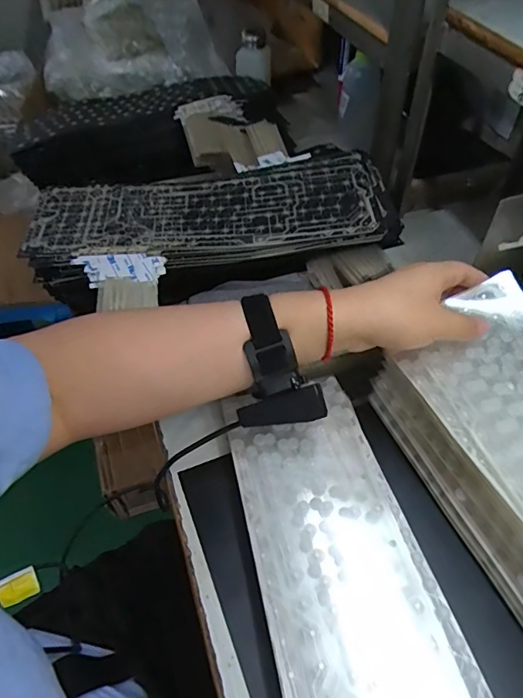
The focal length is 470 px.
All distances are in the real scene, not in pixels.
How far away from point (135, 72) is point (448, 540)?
0.871 meters

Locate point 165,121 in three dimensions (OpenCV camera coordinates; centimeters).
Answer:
(-14.1, -33.3, 69.3)

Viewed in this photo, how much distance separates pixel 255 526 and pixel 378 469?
0.117 m

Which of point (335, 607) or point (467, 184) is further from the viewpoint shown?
point (467, 184)

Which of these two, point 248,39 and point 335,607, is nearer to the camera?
point 335,607

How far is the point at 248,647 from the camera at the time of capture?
1.155ft

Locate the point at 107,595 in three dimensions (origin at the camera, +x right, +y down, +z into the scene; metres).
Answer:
(-0.174, 0.278, 0.534)

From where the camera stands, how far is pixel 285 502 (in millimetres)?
385

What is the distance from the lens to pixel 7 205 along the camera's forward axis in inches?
36.03

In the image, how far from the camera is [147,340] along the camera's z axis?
1.124 feet

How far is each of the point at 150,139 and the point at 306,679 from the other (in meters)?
0.668

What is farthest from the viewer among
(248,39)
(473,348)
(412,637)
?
(248,39)

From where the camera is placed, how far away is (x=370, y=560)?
0.355 m

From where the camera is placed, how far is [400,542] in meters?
0.366

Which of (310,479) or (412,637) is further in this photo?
(310,479)

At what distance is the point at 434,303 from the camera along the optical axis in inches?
14.59

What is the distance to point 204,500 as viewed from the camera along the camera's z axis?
423 mm

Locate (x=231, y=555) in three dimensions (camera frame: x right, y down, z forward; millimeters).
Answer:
(-25, 172, 395)

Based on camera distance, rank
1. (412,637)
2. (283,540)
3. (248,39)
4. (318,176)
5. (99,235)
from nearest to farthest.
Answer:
(412,637)
(283,540)
(99,235)
(318,176)
(248,39)

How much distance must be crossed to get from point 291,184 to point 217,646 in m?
0.462

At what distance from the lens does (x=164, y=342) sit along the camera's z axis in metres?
0.346

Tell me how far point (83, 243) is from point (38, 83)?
442 millimetres

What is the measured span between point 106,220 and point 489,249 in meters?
0.395
